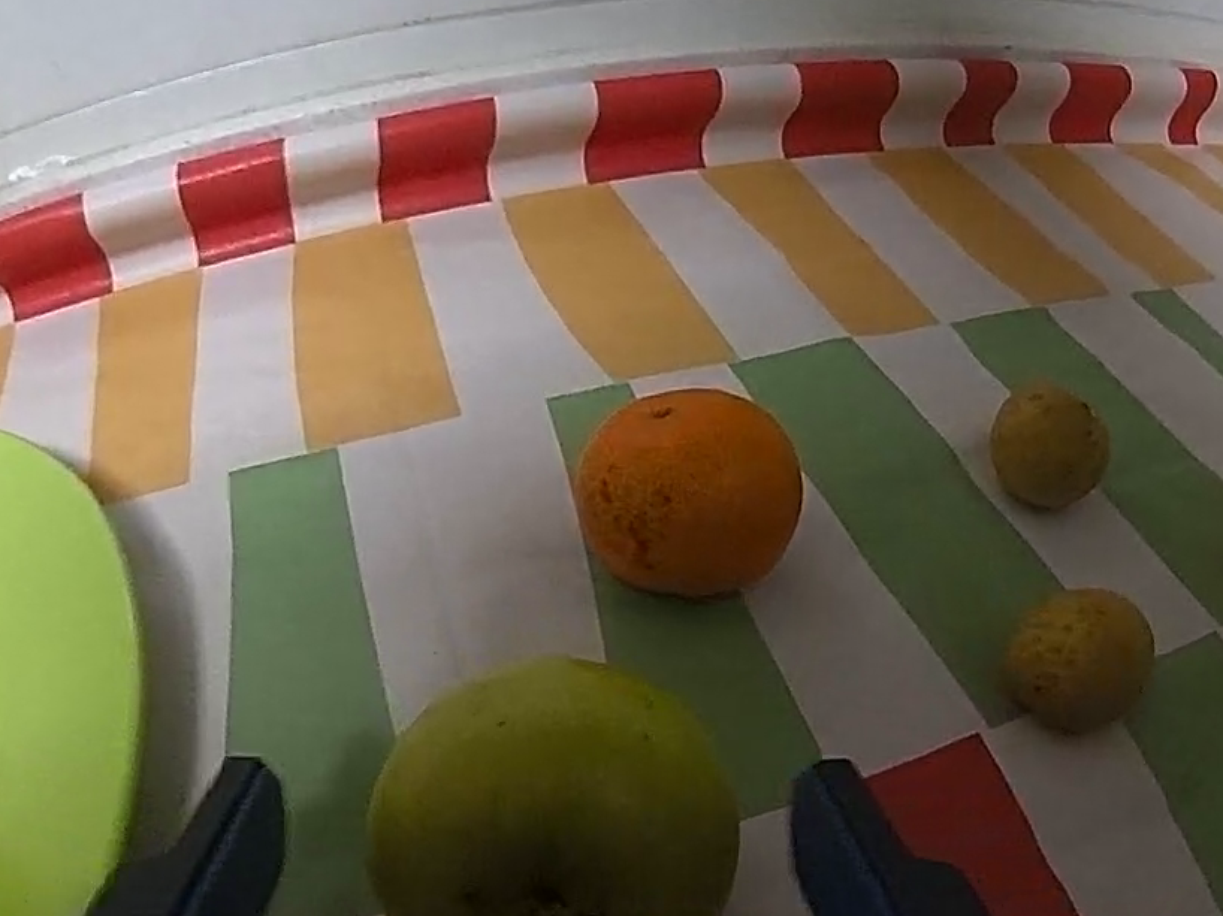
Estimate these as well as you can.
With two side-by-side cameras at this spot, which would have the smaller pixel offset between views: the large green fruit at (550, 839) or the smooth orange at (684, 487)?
the smooth orange
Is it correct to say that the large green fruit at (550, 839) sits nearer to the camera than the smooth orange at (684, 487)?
yes
